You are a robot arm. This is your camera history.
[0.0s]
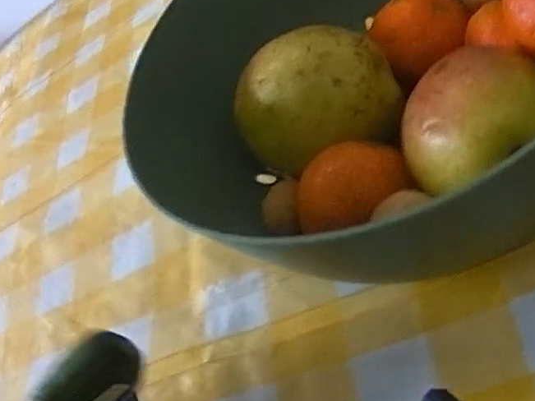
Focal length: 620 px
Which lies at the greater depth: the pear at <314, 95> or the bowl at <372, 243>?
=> The pear lies farther out.
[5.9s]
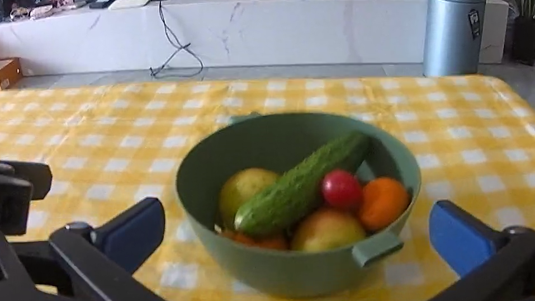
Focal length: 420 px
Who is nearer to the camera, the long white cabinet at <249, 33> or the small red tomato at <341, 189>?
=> The small red tomato is closer to the camera.
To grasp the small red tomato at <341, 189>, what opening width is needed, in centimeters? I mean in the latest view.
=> Around 3.4 cm across.
